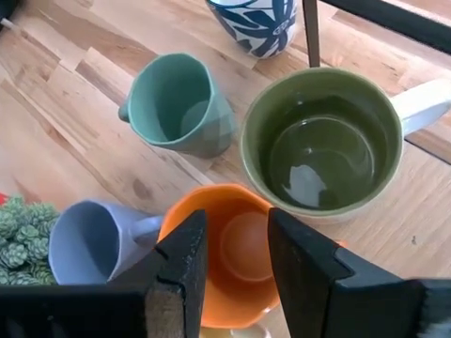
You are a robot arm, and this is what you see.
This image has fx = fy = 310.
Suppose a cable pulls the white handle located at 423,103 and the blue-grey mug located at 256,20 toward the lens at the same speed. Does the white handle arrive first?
yes

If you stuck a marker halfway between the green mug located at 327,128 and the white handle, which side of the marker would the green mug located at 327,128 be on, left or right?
left

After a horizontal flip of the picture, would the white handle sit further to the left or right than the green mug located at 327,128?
left

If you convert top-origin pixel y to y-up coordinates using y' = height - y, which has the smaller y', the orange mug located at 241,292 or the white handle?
the orange mug

